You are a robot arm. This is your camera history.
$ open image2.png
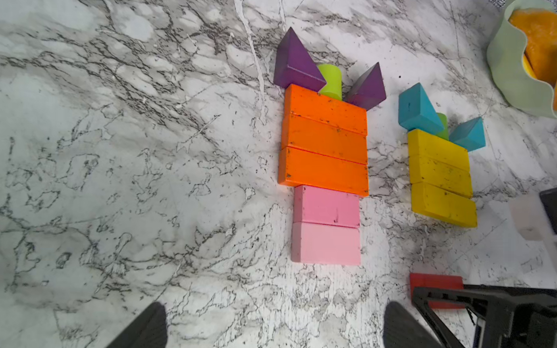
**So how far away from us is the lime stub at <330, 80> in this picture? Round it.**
Somewhere near 10 inches.

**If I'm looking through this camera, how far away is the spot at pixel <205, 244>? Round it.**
8 inches.

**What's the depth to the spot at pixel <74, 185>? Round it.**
The spot at pixel <74, 185> sits about 6 inches away.

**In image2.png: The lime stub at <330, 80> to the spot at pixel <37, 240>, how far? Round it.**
Around 10 inches, point to point.

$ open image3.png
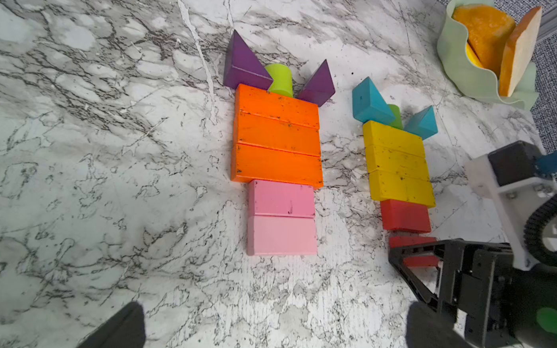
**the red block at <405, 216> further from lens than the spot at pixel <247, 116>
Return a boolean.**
true

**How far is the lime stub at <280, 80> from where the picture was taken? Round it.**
10 inches from the camera.

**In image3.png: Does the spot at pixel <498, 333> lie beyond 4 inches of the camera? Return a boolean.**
true

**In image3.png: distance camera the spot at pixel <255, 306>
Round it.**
That's 8 inches.

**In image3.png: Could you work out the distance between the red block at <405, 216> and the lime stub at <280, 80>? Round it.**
My estimate is 8 inches.

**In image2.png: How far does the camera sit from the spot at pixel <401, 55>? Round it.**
14 inches, roughly.

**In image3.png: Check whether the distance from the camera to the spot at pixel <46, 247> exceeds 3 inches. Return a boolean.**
true

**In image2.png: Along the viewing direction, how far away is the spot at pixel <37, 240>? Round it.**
About 6 inches.

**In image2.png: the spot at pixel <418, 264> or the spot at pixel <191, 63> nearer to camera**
Looks like the spot at pixel <191, 63>.

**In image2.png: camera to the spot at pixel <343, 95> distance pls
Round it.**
Roughly 11 inches.

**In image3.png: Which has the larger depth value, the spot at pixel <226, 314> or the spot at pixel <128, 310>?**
The spot at pixel <226, 314> is the farther one.

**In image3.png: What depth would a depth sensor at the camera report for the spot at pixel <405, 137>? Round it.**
That's 13 inches.

